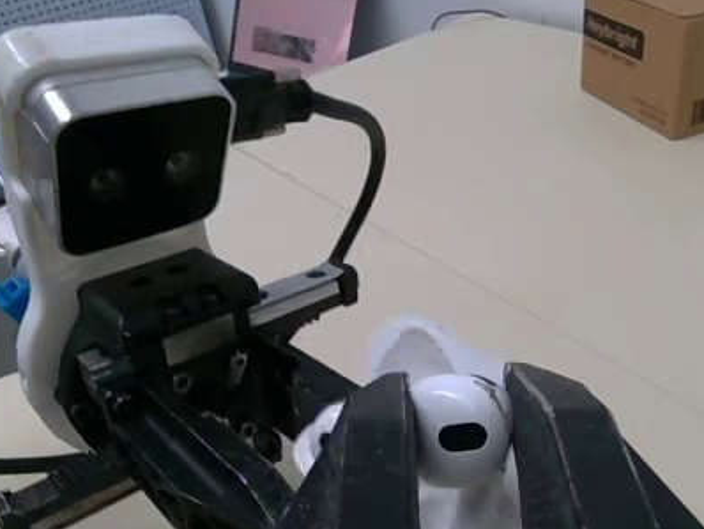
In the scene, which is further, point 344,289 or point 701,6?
point 701,6

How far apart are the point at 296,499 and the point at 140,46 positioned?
115 mm

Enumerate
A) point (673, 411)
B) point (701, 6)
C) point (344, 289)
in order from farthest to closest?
1. point (701, 6)
2. point (673, 411)
3. point (344, 289)

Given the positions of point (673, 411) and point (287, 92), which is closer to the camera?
point (287, 92)

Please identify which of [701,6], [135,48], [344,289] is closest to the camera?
[135,48]

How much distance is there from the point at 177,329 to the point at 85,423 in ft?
0.123

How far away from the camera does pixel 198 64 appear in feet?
0.529

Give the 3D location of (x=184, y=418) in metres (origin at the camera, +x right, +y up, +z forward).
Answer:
(-0.035, -0.033, 0.147)

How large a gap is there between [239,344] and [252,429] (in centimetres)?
2.3

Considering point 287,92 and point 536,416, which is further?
point 287,92

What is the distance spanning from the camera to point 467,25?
0.820 meters

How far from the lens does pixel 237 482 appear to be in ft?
0.423

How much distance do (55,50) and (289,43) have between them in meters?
1.014

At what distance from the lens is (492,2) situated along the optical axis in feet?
2.834

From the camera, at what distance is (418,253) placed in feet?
1.487

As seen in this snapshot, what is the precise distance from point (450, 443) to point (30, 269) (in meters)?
0.121

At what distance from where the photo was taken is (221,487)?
0.129 meters

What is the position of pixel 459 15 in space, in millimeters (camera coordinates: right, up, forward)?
(139, 321, 913)

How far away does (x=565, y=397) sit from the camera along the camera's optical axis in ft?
0.268

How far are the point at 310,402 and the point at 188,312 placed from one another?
0.119 feet

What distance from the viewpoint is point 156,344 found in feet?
0.524

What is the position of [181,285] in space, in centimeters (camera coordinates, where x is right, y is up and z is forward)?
(-4.1, -0.5, 17.1)

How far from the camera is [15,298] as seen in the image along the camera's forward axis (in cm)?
21.0
